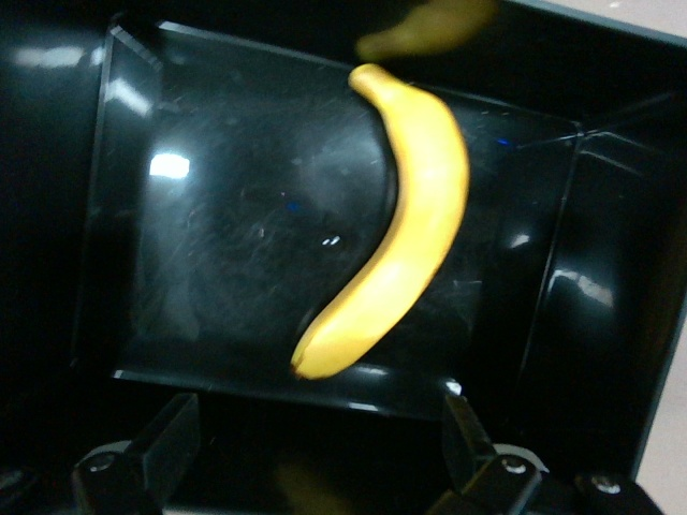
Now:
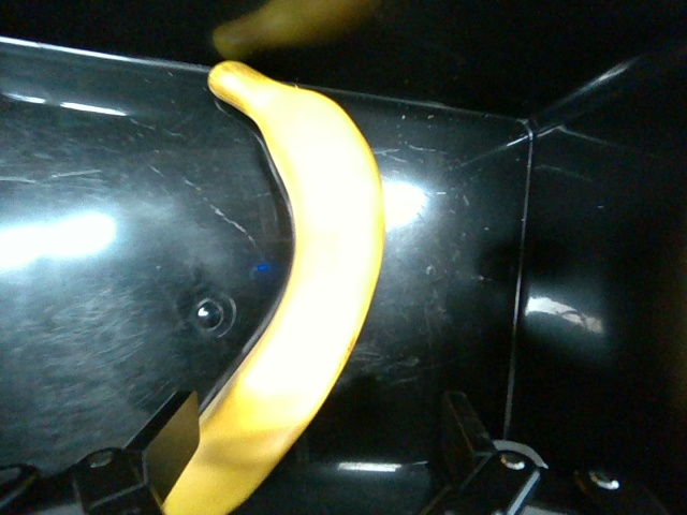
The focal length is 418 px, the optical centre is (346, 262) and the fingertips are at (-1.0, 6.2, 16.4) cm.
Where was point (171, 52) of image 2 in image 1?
[325, 51]
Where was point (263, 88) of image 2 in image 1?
[391, 87]
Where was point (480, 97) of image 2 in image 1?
[546, 103]
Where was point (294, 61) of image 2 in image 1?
[412, 65]
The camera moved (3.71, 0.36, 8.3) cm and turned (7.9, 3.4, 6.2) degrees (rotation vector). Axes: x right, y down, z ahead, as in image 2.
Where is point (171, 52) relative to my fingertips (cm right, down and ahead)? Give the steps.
Match in image 1: (325, 51)
Lens distortion: small
With the camera's turn undone = (325, 51) rotated by (-7.9, -3.4, -6.2) degrees = (283, 122)
Parallax in x = 283 - 171 = 112 px
Pixels from centre = 283 - 346 = -63 px
Depth = (focal length * move right - pixels from centre * move ahead) / parallax = (418 * 3.71 - (-63) * 8.3) / 112 = (1550.78 - (-522.9)) / 112 = 2073.68 / 112 = 18.5 cm
Right of the camera ≈ -7.9 cm
Down from the camera ≈ -9.4 cm
Offset = (right, down, depth) - fingertips = (-7.9, -9.4, 18.5) - (-1.0, 6.2, 16.4) = (-6.9, -15.6, 2.1) cm
Would closing now pinch that exact spot? no
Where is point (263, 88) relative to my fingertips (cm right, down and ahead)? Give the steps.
Match in image 1: (391, 87)
Lens distortion: small
With the camera's turn undone = (391, 87) rotated by (-7.9, -3.4, -6.2) degrees = (349, 150)
Parallax in x = 349 - 263 = 86 px
Pixels from centre = 349 - 346 = 3 px
Depth = (focal length * move right - pixels from centre * move ahead) / parallax = (418 * 3.71 - 3 * 8.3) / 86 = (1550.78 - 24.9) / 86 = 1525.88 / 86 = 17.7 cm
Right of the camera = (x - centre x) * depth / focal length = (263 - 346) * 17.7 / 418 = -3.5 cm
Down from the camera = (y - centre y) * depth / focal length = (88 - 262) * 17.7 / 418 = -7.4 cm
Offset = (right, down, depth) - fingertips = (-3.5, -7.4, 17.7) - (-1.0, 6.2, 16.4) = (-2.5, -13.6, 1.3) cm
Would closing now pinch that exact spot? no
